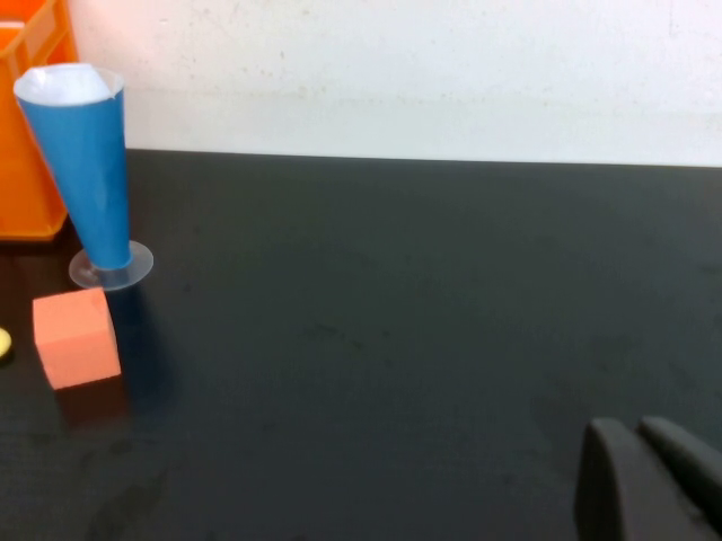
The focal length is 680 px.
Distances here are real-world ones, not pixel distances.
Distance of the spot at pixel x=290, y=307 relative to the spot at pixel x=556, y=53? Reply in plain English.

approx 308 millimetres

Distance of the spot at pixel x=627, y=115 relative to the spot at pixel x=274, y=202? Reply in plain English.

approx 313 millimetres

Distance of the spot at pixel x=361, y=37 relative to the spot at pixel x=646, y=24? Reply in plain English.

approx 223 millimetres

Say the depth of the spot at pixel x=274, y=202. Reply in plain English.

I'd say 537 millimetres.

How much distance separates the camera from the spot at pixel x=556, y=53? Reply in plain English.

Maybe 556 millimetres.

Would you say the spot at pixel x=627, y=115 sits under 1000 millimetres away from the camera? (Y/N)

Y.

